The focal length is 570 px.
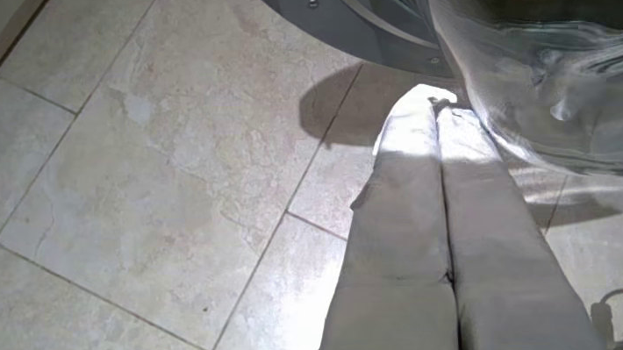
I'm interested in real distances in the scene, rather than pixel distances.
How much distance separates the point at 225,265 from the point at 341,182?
187mm

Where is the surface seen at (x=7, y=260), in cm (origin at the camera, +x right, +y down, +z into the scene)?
(-39.1, 11.0, 79.9)

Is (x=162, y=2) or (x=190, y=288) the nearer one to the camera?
(x=190, y=288)

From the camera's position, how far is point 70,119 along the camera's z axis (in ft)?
2.764

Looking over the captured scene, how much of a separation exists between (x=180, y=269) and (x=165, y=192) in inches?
4.22

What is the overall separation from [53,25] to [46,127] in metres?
0.161

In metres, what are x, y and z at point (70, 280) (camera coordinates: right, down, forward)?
(-0.306, 0.135, 0.784)

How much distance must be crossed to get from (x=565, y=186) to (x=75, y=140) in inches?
26.88

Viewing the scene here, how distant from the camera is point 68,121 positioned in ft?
2.765

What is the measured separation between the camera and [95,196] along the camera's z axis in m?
0.810

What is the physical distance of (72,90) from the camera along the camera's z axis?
2.804 feet

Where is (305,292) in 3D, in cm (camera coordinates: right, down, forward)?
(-0.5, 15.2, 74.9)

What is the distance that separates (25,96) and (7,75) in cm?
4.3

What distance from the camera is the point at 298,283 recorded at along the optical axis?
0.752 metres

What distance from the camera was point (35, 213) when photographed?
812 mm

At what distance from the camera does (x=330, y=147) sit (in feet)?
2.610

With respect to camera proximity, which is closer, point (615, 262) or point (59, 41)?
point (615, 262)

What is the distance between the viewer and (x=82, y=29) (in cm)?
87.9

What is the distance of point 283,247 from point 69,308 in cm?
28.0

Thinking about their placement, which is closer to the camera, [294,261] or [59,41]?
[294,261]

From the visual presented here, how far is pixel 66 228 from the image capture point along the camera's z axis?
2.631ft
